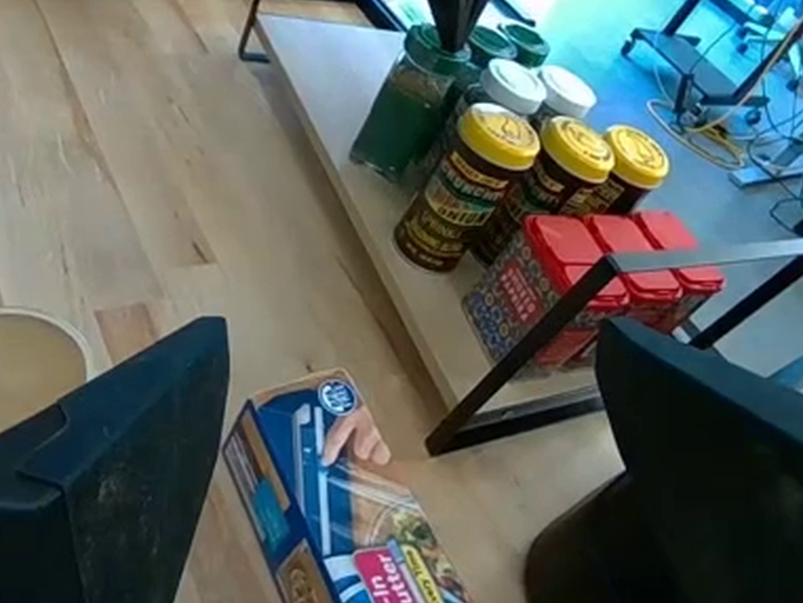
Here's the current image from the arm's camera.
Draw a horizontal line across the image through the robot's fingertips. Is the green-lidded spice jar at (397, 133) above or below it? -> above
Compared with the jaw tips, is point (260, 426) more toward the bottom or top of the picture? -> bottom
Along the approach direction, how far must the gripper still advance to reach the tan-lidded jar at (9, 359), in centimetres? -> ~11.6cm
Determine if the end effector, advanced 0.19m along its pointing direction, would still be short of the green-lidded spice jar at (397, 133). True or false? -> true
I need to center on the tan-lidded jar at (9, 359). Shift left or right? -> left
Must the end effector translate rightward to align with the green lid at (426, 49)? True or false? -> true
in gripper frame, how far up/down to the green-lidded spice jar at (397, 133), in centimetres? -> 5.4cm down
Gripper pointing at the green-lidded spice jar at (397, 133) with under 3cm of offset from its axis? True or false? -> false
